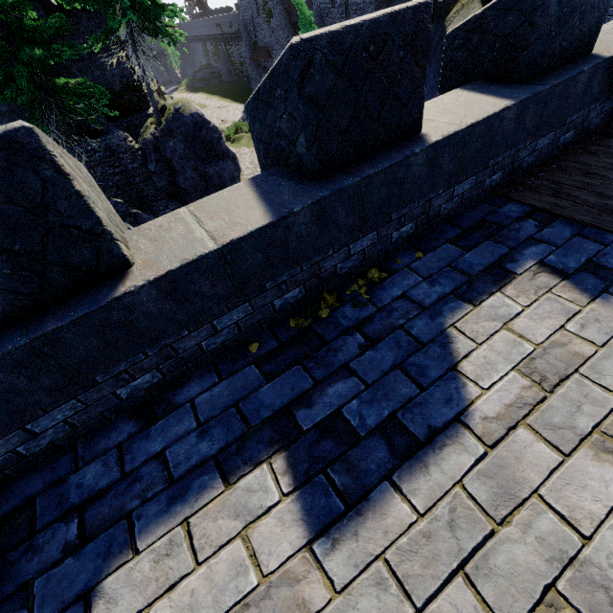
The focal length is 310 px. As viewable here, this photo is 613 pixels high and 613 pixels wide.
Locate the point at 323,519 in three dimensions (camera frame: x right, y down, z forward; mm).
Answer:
(104, 1321, 1900)

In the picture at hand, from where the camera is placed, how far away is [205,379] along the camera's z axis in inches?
109

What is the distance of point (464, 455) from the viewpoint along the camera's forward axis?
200cm

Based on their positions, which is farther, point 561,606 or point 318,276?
point 318,276

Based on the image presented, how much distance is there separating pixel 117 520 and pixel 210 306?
162cm

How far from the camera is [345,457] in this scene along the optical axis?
7.00ft

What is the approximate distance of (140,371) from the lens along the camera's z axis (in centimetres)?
252

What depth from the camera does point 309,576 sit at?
1.74 m

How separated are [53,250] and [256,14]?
58250mm

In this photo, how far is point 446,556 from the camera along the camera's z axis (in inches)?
66.2

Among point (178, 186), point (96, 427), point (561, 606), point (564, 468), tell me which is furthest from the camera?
point (178, 186)

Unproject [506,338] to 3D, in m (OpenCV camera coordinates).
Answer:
(1.65, 0.27, 2.54)

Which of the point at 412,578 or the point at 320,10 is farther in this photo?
the point at 320,10

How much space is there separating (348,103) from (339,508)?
118 inches

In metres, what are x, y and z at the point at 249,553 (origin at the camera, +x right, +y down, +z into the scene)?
(-0.35, 1.50, 1.87)

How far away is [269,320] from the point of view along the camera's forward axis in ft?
9.91

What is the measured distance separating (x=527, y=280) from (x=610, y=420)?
136cm

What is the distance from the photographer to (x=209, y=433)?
2.41 m

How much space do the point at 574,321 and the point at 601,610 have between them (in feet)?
6.18

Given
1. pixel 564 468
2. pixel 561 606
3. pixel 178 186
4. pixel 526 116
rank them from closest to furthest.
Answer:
pixel 561 606 → pixel 564 468 → pixel 526 116 → pixel 178 186

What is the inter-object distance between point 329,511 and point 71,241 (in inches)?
94.3

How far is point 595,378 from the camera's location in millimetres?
2197

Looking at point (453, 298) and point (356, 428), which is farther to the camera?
point (453, 298)
